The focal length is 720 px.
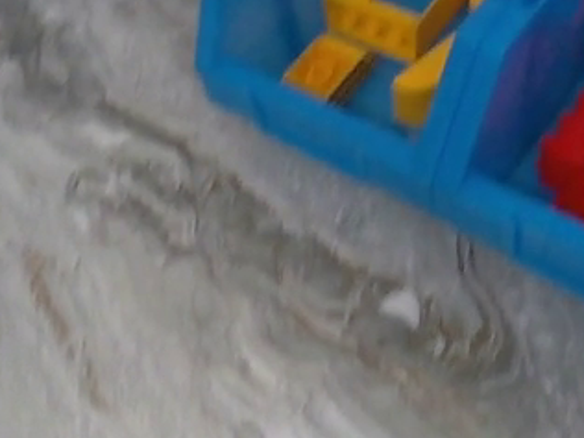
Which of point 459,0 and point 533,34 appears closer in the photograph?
point 533,34

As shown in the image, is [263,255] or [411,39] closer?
[263,255]

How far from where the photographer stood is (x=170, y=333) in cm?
38.4

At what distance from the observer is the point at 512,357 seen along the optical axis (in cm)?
34.8

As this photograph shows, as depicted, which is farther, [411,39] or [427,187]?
[411,39]

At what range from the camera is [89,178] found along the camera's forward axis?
0.451 meters

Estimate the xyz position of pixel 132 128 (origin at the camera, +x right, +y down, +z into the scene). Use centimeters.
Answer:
(-10.4, -5.8, 46.6)

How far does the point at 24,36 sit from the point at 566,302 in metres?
0.414

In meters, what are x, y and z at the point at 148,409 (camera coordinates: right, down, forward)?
(-0.074, 0.099, 0.363)

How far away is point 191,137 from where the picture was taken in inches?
17.84

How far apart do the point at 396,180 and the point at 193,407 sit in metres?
0.152

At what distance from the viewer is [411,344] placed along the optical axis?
14.14 inches

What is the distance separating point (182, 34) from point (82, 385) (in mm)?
253

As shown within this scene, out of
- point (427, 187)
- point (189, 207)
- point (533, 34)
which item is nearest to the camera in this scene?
point (533, 34)

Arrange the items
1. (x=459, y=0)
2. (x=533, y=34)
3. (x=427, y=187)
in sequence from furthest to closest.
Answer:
(x=459, y=0)
(x=427, y=187)
(x=533, y=34)

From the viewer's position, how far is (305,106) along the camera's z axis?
14.82 inches

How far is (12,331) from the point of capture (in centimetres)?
40.2

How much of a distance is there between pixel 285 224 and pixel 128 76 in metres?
0.169

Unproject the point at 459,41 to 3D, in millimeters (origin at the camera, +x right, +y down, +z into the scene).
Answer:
(68, -72, 309)

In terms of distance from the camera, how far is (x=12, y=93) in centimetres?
50.4

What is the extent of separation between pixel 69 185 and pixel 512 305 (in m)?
0.272

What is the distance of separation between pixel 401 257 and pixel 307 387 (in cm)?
8.5

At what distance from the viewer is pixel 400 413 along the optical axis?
13.47 inches
